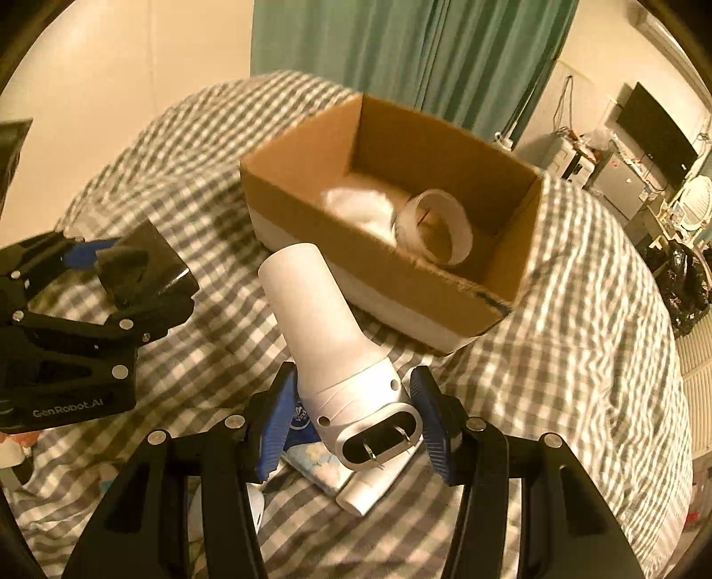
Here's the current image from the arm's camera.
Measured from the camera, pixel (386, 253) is 6.3 inches away.
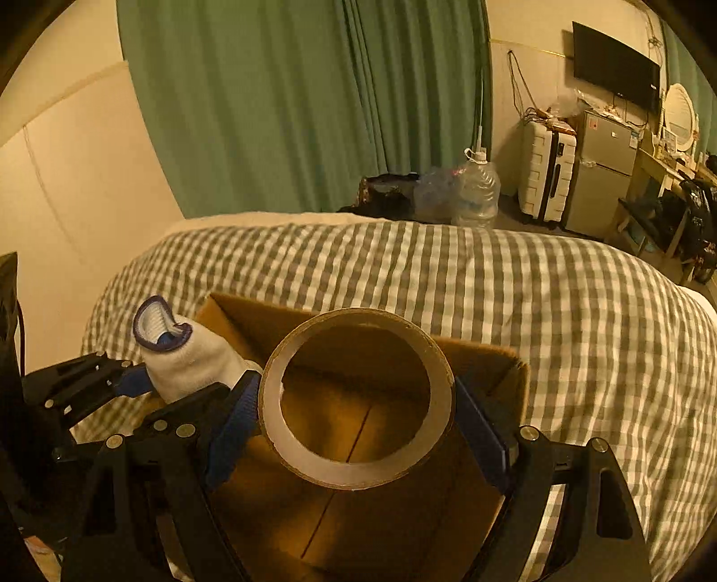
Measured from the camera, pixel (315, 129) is 49.8 inches away.
